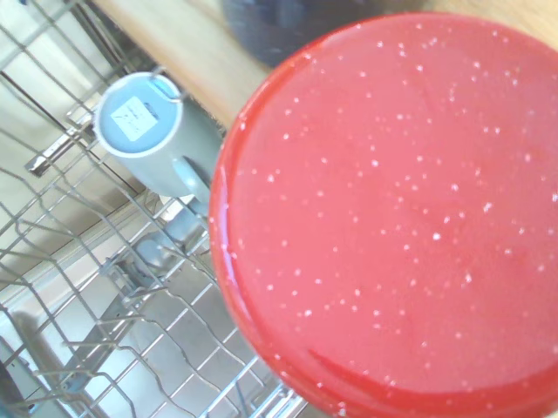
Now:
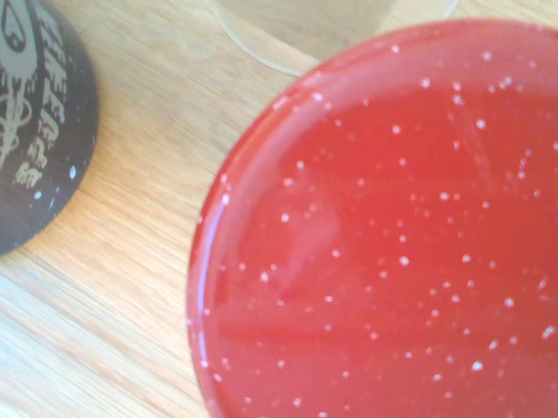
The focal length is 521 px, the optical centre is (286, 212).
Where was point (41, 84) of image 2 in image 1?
out of view
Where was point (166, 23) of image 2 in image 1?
out of view
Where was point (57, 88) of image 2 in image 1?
out of view
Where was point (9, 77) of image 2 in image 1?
out of view
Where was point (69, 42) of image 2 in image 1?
out of view
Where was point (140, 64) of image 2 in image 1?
out of view
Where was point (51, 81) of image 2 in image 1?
out of view
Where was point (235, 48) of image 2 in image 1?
out of view
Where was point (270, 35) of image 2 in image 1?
out of view
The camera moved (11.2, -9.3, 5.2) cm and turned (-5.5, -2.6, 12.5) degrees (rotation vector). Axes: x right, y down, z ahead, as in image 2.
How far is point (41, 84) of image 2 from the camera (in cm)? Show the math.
Match in image 1: out of view, so can't triangulate
Estimated depth ≈ 13.6 cm
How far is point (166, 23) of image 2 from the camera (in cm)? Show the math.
Match in image 1: out of view, so can't triangulate
Estimated depth ≈ 17.5 cm
